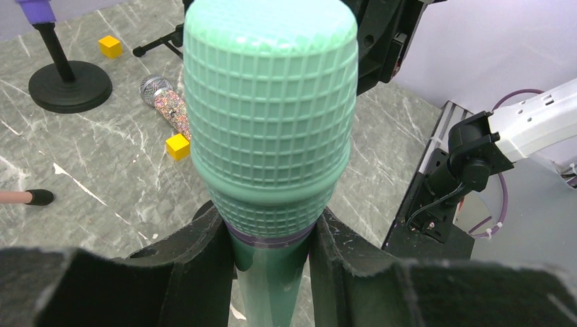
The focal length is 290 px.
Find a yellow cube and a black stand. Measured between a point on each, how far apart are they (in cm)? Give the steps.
Yellow cube: pixel (177, 143), depth ~ 42.6 cm
Black stand: pixel (71, 84), depth ~ 45.0 cm
Gap across the image ~ 19.9 cm
Depth gap = 45.0 - 42.6 = 2.4 cm
Total distance = sqrt(gap across the image**2 + depth gap**2) = sqrt(19.9**2 + 2.4**2) = 20.0 cm
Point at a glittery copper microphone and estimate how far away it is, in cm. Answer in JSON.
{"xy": [159, 95], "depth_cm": 45.2}
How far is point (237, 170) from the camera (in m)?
0.069
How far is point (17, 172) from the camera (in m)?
0.374
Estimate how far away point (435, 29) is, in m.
0.621
